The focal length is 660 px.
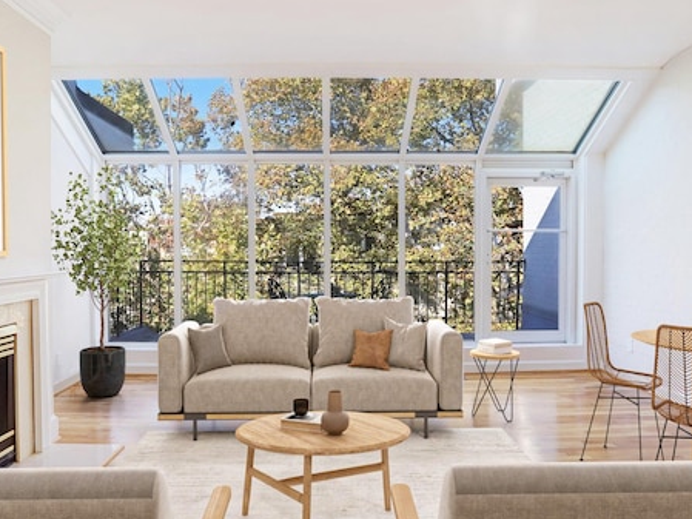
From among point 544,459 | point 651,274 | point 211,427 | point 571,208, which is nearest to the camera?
point 544,459

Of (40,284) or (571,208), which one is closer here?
(40,284)

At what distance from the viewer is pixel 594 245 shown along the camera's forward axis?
22.7 feet

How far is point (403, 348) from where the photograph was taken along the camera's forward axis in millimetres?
4820

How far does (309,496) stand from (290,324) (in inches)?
85.6

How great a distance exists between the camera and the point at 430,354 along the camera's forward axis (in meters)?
4.79

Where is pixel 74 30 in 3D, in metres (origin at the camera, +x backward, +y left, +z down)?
(-4.70, 1.95, -1.65)

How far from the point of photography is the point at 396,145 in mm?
6859

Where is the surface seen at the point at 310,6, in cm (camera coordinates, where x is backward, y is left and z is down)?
(-430, 23, -165)

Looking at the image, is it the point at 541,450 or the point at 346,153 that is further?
the point at 346,153

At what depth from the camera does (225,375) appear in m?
4.57

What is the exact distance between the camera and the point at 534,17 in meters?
4.56

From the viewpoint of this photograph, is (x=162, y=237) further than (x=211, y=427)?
Yes

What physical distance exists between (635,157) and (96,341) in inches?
225

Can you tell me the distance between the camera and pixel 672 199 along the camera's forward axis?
5.62 metres

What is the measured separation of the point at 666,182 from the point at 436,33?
247 cm

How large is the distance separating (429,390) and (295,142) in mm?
3223

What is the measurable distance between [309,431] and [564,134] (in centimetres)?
483

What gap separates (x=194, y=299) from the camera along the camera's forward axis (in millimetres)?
6962

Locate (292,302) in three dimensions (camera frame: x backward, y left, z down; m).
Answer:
(-5.14, 0.42, 0.34)

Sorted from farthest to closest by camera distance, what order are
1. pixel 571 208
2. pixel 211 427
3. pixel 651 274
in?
pixel 571 208, pixel 651 274, pixel 211 427

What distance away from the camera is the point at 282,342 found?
497cm

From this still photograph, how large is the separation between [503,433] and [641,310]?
235cm
